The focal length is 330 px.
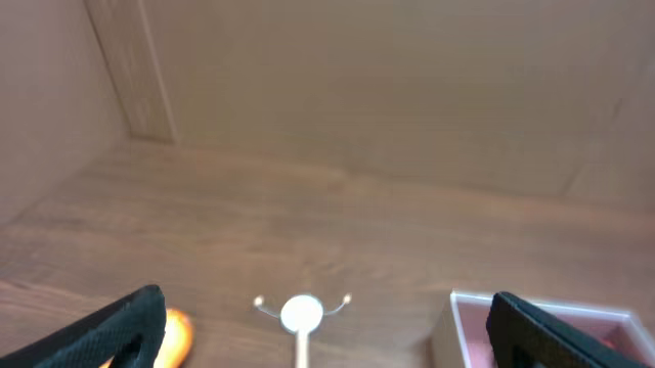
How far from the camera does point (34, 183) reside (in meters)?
0.56

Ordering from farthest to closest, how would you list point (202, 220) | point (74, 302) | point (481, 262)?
point (202, 220) → point (481, 262) → point (74, 302)

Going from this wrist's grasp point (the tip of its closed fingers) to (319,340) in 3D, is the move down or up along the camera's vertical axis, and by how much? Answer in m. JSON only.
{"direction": "down", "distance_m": 0.154}

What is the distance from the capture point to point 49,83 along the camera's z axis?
552 mm

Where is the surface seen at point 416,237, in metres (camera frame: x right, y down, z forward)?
(0.144, 0.087, 0.548)

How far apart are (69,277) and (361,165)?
51.1 cm

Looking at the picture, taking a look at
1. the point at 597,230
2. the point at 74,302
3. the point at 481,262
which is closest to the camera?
the point at 74,302

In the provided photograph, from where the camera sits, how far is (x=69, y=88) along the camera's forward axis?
0.59 metres

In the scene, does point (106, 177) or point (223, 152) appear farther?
point (223, 152)

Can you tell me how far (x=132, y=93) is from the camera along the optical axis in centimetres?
67.6

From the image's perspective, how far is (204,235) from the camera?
1.714 feet

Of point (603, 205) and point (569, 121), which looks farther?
point (603, 205)

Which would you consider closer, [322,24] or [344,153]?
[322,24]

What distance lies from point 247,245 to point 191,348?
16.4 cm

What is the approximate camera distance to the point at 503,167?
633mm

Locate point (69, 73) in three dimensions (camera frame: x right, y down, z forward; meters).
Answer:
(-0.458, -0.199, 0.581)

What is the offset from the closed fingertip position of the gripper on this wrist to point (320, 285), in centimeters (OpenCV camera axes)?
(-1.0, 10.6, 36.7)

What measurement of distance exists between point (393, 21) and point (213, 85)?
0.35m

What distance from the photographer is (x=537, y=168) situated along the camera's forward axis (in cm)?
62.3

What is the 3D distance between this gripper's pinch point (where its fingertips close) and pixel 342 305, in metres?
0.36

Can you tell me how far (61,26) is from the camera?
554 millimetres

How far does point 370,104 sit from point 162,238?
416 millimetres

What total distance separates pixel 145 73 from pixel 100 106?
118mm

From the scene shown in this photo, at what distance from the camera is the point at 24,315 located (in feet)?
1.31

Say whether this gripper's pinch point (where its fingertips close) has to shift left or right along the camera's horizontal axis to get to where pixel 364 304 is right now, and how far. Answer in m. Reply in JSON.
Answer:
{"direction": "right", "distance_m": 0.049}

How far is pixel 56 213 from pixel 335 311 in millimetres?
484

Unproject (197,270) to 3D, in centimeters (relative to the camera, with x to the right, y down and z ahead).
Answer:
(-18.6, 12.0, 46.8)
